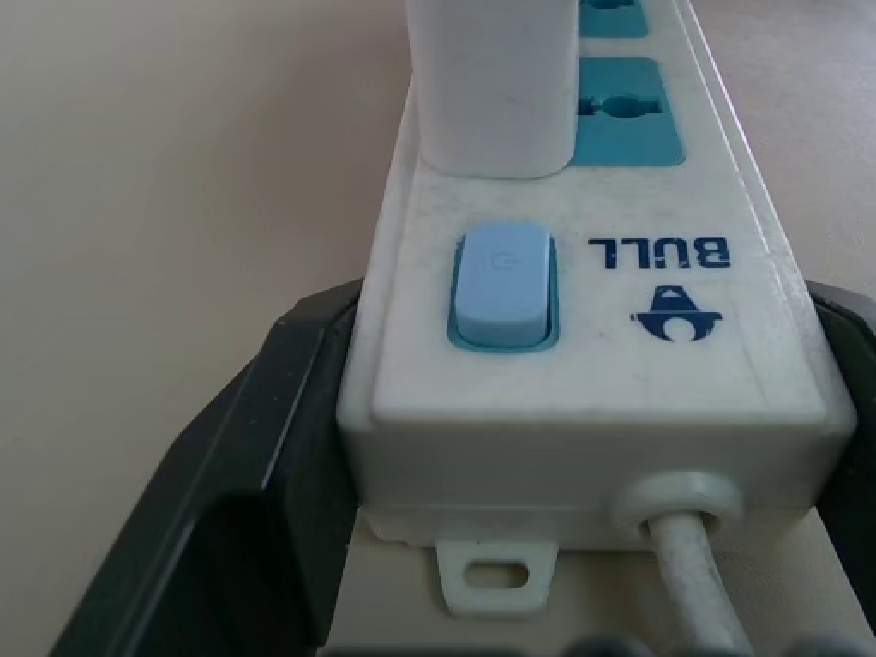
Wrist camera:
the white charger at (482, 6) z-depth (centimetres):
8.4
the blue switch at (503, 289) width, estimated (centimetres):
1.2
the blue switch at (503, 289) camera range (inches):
3.2
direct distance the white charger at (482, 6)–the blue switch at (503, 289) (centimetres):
3.5
